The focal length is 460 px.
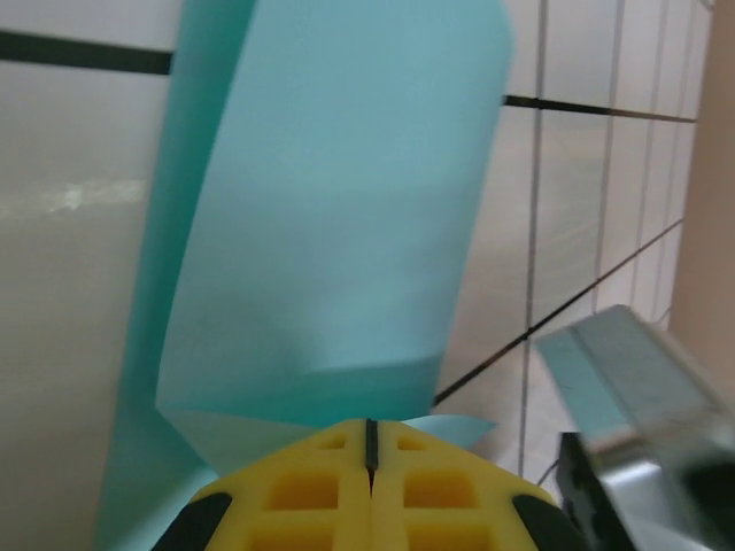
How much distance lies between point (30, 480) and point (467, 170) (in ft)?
0.447

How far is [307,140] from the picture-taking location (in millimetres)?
100

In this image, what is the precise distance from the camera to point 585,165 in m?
0.234

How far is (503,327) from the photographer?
0.622 feet

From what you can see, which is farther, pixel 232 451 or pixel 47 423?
pixel 232 451

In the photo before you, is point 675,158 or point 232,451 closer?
point 232,451

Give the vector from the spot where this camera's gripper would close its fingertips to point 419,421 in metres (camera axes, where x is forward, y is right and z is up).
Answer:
(0.054, 0.016, -0.013)

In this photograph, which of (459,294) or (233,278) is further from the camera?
(459,294)

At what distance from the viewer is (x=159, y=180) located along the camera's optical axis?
7.8cm

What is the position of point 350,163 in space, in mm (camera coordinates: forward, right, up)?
(111, -4, 28)

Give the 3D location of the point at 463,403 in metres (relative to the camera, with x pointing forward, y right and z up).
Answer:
(0.173, 0.037, -0.048)

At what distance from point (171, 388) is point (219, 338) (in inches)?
0.51

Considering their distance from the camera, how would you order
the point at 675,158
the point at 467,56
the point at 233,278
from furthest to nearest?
the point at 675,158 → the point at 467,56 → the point at 233,278

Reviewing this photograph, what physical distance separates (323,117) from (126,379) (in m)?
0.067

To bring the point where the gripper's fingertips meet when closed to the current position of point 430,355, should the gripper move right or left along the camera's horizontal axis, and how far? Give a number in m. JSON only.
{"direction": "right", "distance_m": 0.020}

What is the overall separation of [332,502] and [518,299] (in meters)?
0.146

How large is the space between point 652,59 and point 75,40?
0.353 metres

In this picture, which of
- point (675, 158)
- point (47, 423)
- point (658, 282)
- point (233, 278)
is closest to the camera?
point (47, 423)

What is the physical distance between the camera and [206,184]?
0.085 m

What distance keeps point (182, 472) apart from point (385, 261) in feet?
0.231

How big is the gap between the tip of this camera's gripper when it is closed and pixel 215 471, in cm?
3.4

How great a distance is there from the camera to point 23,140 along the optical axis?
0.209 ft

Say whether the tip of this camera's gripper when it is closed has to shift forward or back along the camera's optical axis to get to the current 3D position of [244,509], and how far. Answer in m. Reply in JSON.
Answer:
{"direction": "back", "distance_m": 0.033}

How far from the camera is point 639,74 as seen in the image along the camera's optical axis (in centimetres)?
28.3

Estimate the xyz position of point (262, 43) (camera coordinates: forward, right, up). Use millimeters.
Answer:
(89, -20, 46)

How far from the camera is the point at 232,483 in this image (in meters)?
0.067

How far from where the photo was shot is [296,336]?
10.7cm
